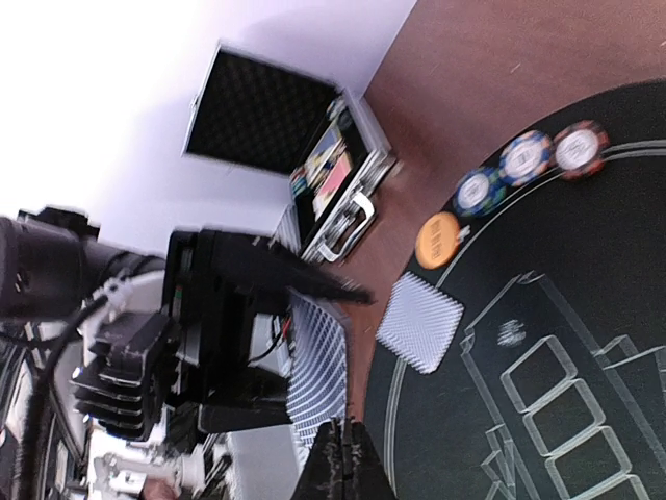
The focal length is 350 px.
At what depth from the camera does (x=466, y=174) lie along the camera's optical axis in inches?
11.19

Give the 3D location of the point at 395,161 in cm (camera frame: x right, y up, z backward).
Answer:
(6.8, 10.1, -40.8)

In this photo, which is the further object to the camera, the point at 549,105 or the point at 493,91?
the point at 493,91

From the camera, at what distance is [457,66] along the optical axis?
1.108ft

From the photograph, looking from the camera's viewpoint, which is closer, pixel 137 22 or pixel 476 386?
pixel 476 386

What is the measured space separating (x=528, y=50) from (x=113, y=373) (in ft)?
1.175

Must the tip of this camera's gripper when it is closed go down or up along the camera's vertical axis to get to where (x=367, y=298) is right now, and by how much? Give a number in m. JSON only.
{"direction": "up", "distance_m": 0.030}

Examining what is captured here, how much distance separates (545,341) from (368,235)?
0.259 m

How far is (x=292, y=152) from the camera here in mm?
615

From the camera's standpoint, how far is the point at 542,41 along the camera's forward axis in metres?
0.237

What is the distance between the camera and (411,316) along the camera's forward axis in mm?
322

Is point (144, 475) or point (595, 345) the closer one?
point (595, 345)

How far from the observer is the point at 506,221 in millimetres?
250

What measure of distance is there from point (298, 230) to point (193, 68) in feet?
1.055

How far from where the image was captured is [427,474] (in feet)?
0.825

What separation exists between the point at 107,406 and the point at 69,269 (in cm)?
10.9

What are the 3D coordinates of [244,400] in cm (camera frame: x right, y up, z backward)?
(-5.0, -8.1, -17.0)

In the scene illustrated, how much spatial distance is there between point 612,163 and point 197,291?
256 mm

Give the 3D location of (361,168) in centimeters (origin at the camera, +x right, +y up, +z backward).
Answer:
(2.7, 9.3, -40.9)

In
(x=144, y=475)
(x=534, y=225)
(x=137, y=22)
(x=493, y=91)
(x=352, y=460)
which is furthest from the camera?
(x=144, y=475)

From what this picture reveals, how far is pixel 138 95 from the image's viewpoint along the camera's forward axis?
49.0 centimetres

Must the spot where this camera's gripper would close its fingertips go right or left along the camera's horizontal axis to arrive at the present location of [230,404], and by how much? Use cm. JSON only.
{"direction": "left", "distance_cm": 5.7}

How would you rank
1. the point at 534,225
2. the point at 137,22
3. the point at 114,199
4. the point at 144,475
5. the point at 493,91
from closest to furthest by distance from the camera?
the point at 534,225 < the point at 493,91 < the point at 137,22 < the point at 114,199 < the point at 144,475

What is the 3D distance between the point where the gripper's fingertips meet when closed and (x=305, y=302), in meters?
0.073

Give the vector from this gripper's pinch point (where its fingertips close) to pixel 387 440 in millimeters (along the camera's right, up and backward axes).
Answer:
(46, -132, -214)

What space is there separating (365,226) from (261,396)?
10.57 inches

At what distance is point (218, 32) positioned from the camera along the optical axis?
1.527 feet
